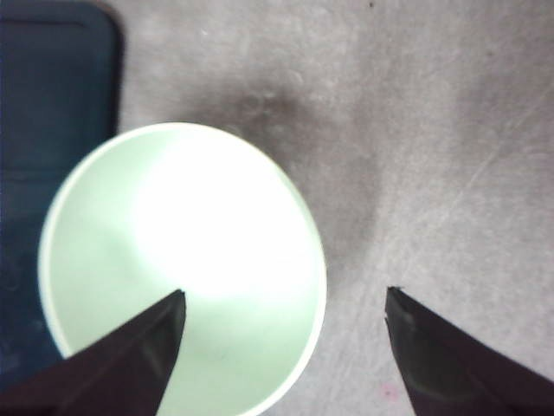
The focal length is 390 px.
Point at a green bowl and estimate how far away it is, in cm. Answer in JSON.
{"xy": [176, 205], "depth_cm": 23.4}
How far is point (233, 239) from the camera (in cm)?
22.7
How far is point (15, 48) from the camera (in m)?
0.245
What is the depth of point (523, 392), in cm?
7.0
